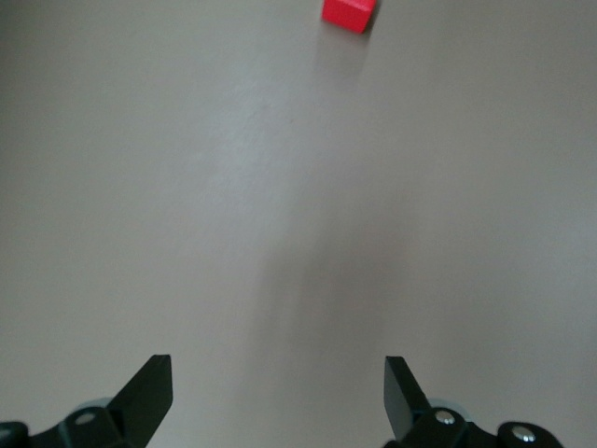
Q: What's the sideways correction so the jaws line up with the red block?
A: 60 mm right
Q: how far do the fingers have to go forward to get to the red block
A: ~227 mm
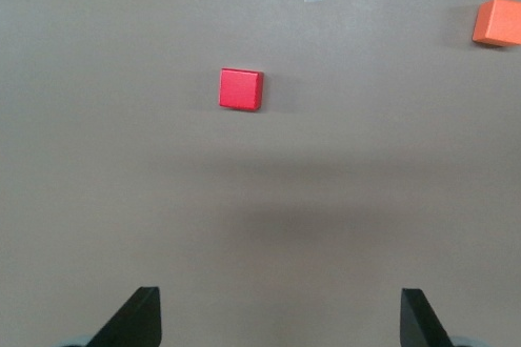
Q: What's the sideways correction so the jaws line up with the red block?
A: 73 mm left
Q: how far do the fingers have to go forward to get to the red block
A: ~364 mm
